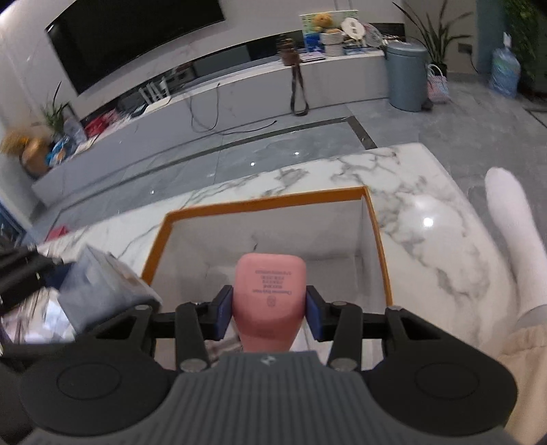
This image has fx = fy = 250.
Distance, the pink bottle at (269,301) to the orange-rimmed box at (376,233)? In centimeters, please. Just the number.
11
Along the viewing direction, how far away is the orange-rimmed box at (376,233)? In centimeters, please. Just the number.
18
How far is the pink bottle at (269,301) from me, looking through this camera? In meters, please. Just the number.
0.13
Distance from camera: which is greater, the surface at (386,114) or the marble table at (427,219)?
surface at (386,114)
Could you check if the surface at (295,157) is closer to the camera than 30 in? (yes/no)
no
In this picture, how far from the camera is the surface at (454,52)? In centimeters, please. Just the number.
119
